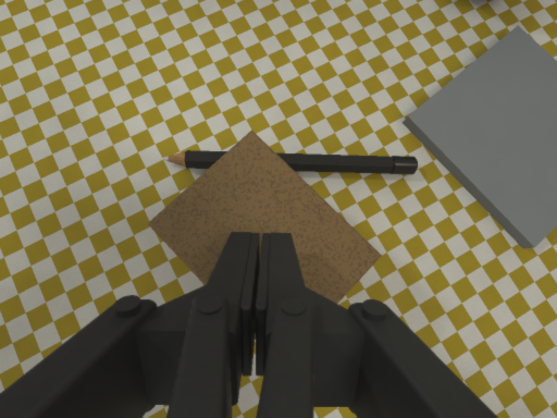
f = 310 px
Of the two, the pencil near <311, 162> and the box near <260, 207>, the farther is the pencil.
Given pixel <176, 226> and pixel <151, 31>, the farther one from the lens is pixel <151, 31>.
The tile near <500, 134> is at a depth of 17 centimeters.
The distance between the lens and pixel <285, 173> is 11 centimeters.
